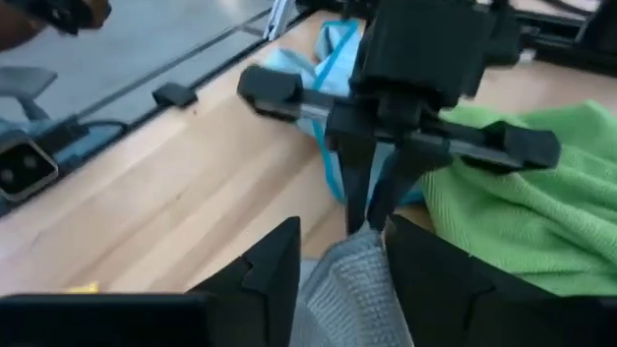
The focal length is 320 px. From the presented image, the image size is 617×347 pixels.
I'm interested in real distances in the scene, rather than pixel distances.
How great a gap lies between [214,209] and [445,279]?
219 millimetres

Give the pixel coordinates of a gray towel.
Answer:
[341,253]

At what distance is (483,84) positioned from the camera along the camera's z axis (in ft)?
1.07

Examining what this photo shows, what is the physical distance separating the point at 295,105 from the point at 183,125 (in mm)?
191

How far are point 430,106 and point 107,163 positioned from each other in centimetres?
29.5

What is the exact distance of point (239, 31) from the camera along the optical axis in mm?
2299

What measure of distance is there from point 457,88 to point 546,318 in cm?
11.2

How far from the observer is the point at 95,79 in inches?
79.58

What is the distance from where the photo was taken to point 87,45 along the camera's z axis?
235.6 cm

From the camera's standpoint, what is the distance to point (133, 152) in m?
0.31

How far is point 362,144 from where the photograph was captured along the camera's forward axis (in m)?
0.18

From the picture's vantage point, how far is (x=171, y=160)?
0.30 meters

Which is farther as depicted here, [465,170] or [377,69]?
[465,170]

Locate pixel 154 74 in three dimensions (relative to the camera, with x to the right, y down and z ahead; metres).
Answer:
(-0.973, -0.626, 2.005)

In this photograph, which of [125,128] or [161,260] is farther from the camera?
[125,128]

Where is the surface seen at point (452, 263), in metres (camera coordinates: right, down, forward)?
(0.032, 0.020, 0.070)

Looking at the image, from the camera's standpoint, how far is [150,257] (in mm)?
236
